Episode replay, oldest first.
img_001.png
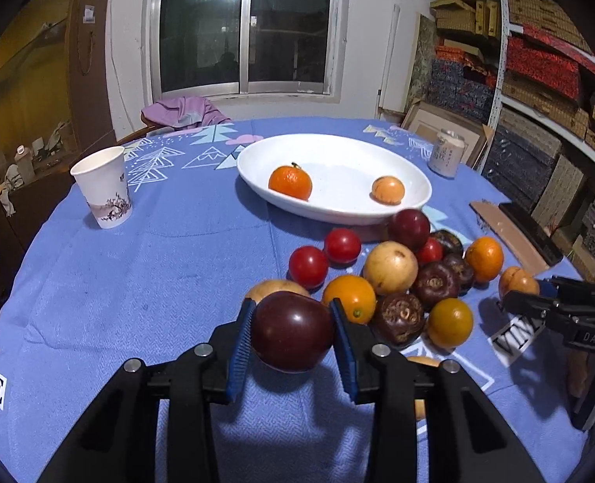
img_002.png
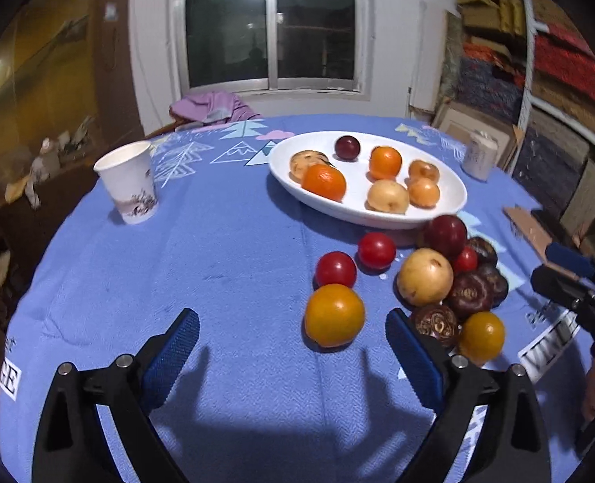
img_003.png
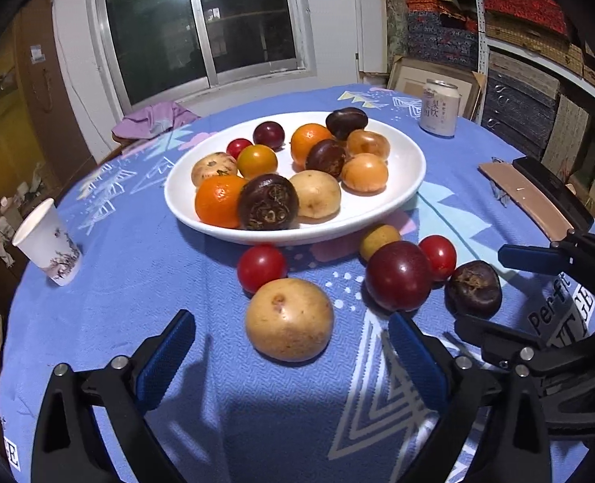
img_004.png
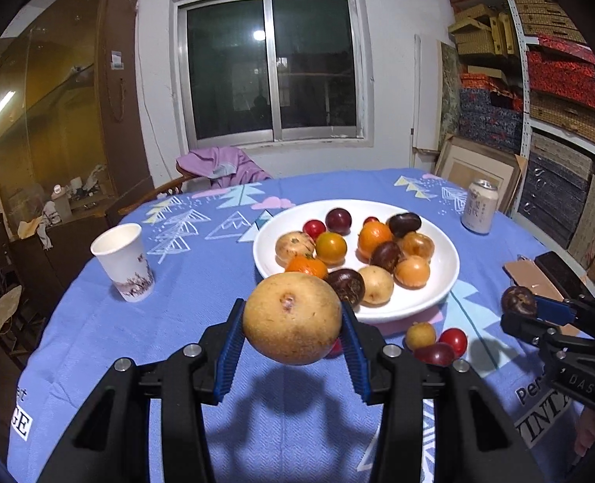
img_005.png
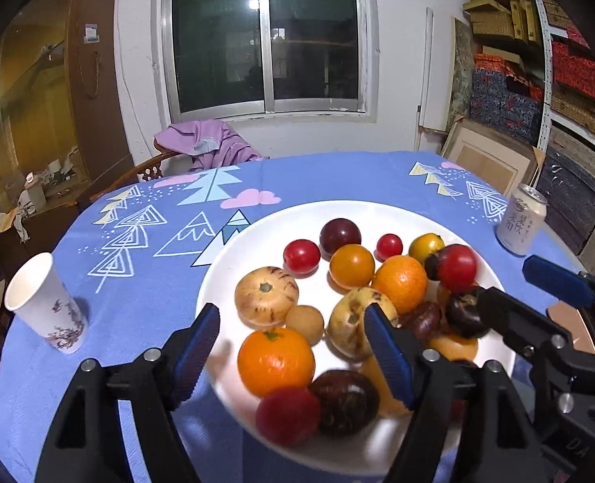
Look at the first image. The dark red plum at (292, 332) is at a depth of 9.3 cm.
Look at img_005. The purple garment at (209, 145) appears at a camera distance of 85.9 cm.
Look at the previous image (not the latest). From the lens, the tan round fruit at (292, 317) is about 9.1 cm away.
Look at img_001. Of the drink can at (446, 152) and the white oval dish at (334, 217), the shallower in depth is the white oval dish.
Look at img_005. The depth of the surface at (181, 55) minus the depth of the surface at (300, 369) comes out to 80.3 cm.
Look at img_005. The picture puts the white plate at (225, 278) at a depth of 18.7 cm.
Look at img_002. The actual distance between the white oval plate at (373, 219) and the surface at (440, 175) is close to 19.3 cm.
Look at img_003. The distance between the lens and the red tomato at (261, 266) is 13.6 cm.
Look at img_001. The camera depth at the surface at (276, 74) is 123.0 cm.
